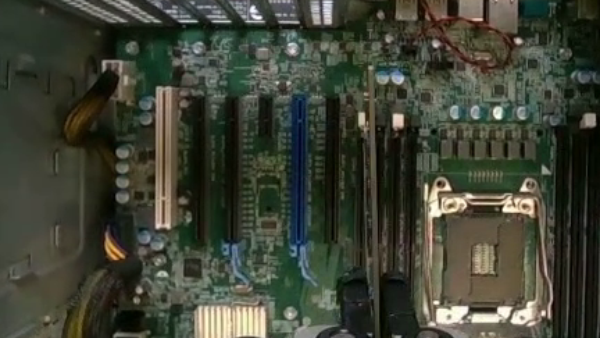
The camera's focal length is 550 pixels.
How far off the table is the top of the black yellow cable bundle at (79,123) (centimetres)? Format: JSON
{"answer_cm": 6.9}

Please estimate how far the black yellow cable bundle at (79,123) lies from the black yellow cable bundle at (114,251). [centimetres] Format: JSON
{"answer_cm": 7.7}

